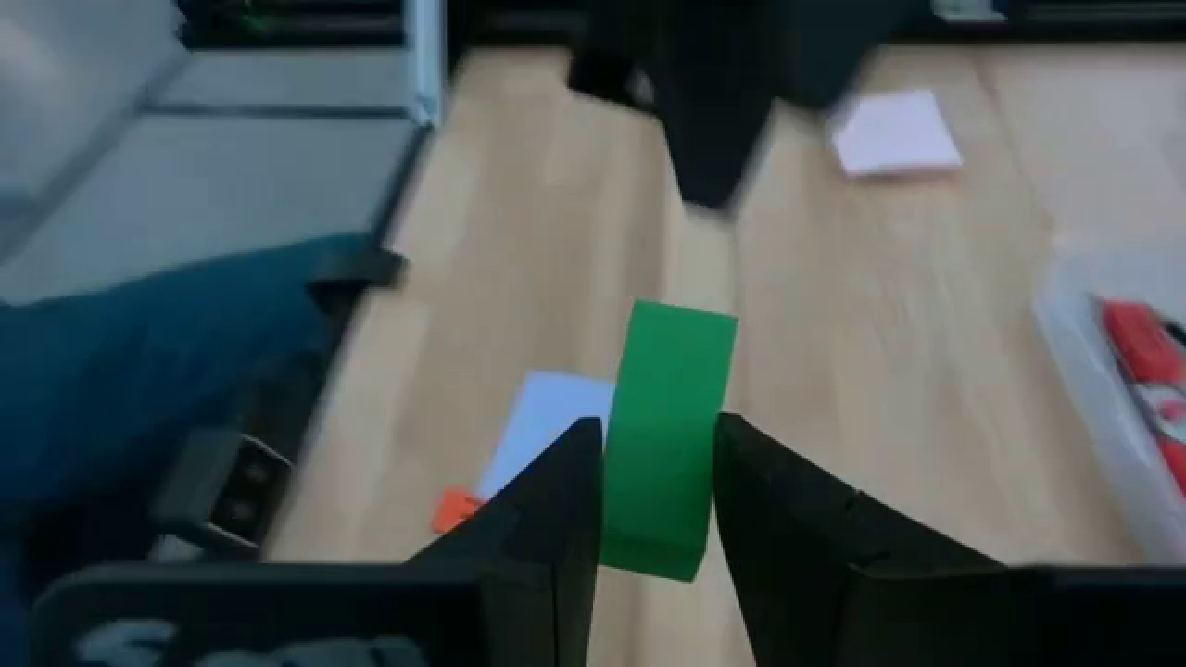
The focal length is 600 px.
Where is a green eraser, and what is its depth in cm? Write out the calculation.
Location: (673, 371)
Endpoints: (644, 573), (682, 307)
Size in pixels = √((682 − 644)² + (573 − 307)²) = 269 px
True size ≈ 5.2 cm
Distance = focal length × true size / size in pixels = 600 × 5.2 / 269 = 11.6 cm
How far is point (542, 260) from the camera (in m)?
0.382
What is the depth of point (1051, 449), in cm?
28.9
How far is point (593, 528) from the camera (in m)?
0.086
